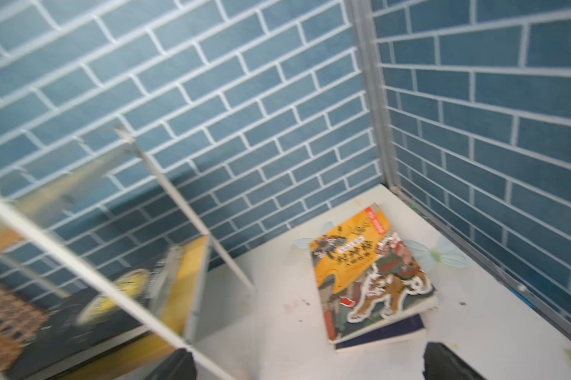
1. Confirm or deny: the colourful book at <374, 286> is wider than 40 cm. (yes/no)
No
